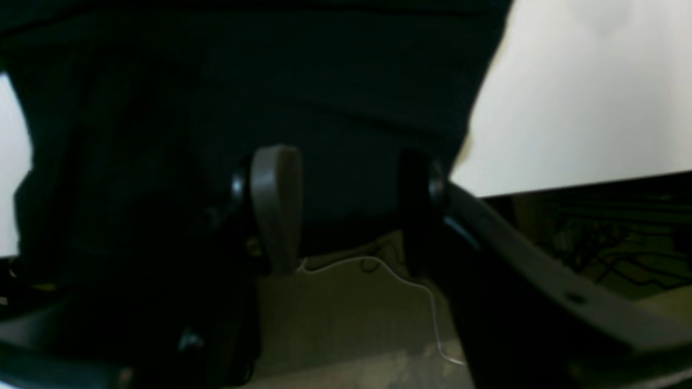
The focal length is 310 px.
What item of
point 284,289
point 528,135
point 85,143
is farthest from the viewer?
point 284,289

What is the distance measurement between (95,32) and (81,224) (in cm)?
8.3

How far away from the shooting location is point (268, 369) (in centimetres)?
84.8

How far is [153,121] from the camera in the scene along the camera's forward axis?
0.447 feet

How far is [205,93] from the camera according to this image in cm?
14.3

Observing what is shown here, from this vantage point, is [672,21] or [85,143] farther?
[672,21]

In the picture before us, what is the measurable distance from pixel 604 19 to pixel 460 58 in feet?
0.357

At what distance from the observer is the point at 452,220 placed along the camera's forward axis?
79 mm

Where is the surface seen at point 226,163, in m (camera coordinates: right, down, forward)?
(-0.057, -0.015, 0.146)

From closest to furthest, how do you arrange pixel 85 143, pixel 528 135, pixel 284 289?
pixel 85 143 → pixel 528 135 → pixel 284 289

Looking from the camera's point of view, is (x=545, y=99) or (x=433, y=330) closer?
(x=545, y=99)

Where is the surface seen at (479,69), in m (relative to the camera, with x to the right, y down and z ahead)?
(0.076, -0.070, 0.171)

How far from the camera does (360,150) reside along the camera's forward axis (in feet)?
0.512

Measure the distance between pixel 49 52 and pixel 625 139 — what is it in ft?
1.031

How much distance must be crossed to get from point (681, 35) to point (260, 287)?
0.874 metres

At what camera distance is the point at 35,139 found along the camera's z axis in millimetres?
130

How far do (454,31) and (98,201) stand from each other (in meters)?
0.192

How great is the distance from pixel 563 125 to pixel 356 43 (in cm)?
13.5

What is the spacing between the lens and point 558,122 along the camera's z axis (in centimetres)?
18.3

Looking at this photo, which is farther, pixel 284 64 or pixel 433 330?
pixel 433 330

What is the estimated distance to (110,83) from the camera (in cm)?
13.3

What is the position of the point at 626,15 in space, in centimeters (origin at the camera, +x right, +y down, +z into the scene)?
(18.2, -11.6, 19.2)

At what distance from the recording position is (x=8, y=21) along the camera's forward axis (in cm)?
12.7
